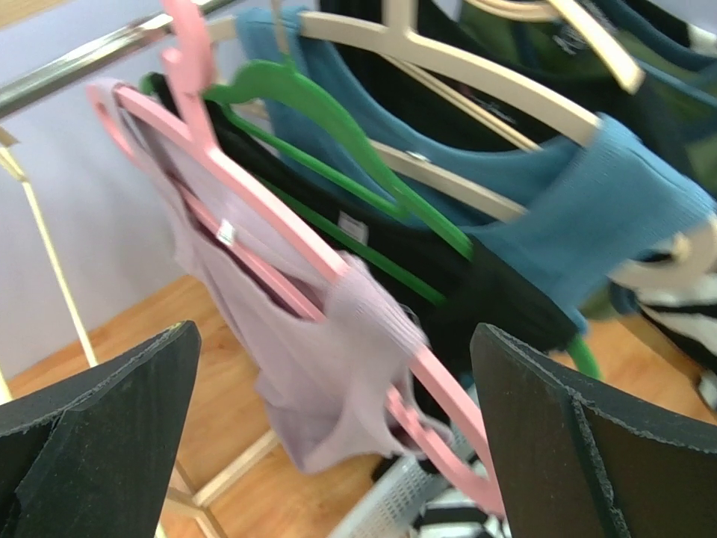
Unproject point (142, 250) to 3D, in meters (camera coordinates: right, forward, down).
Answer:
(-0.321, 0.705, -0.027)

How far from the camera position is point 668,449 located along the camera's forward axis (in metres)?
0.062

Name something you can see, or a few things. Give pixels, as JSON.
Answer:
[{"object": "pink hanger", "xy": [272, 213]}]

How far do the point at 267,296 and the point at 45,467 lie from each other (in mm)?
267

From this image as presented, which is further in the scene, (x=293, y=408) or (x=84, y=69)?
(x=293, y=408)

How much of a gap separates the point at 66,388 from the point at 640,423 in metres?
0.099

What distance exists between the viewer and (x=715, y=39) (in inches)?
26.11

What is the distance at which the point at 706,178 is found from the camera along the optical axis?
1.232 ft

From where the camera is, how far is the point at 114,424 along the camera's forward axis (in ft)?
0.296

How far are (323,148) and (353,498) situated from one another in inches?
18.54

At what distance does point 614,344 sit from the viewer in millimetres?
709

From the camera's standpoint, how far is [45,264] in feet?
2.017

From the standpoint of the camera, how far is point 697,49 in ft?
2.221

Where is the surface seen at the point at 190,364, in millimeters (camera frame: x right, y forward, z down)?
(-48, 137, 27)

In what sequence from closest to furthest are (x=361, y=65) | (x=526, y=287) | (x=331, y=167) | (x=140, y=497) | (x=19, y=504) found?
(x=19, y=504) → (x=140, y=497) → (x=526, y=287) → (x=331, y=167) → (x=361, y=65)

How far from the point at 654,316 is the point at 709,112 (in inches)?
15.84

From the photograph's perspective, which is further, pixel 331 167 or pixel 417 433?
pixel 331 167

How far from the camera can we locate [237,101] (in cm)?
30.8
